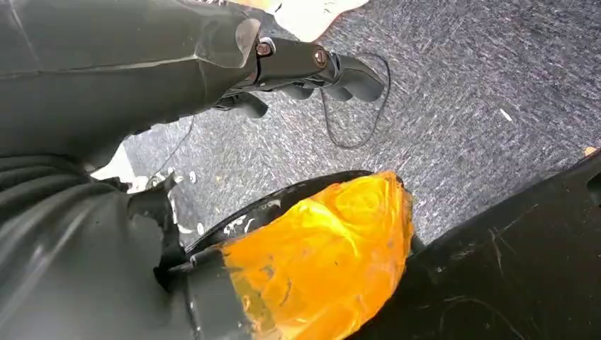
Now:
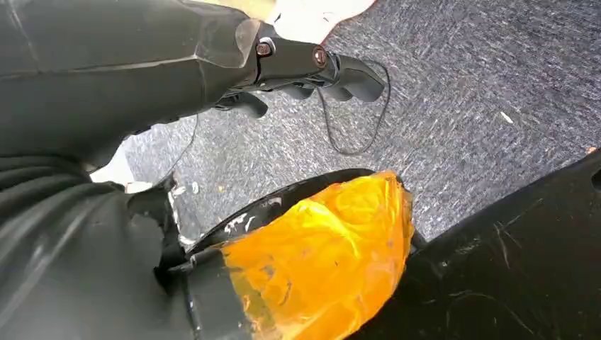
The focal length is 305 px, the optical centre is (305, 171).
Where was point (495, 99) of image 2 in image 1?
[495, 96]
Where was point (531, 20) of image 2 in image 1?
[534, 17]
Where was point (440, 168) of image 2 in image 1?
[437, 164]
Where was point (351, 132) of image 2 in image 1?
[350, 126]
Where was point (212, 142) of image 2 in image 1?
[211, 131]
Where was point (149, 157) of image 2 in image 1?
[147, 145]
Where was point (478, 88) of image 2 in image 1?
[478, 85]
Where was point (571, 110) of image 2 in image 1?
[570, 109]
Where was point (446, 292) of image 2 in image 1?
[440, 297]
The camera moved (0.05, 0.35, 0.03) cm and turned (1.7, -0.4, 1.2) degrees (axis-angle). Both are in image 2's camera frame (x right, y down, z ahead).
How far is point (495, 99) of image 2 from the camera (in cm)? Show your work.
In image 1: (495, 96)
Lens distortion: small
Without the rotation = (495, 96) rotated by (-1.7, 0.4, -1.2) degrees = (495, 101)
Shift in y = 101 - 99 = 2 px, too small to triangulate
Depth ~ 50.8 cm
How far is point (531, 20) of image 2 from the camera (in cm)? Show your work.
In image 1: (534, 17)
Lens distortion: small
Without the rotation = (534, 17) rotated by (-1.7, 0.4, -1.2) degrees = (531, 23)
Shift in y = 23 - 20 = 3 px, too small to triangulate
Depth ~ 47.3 cm
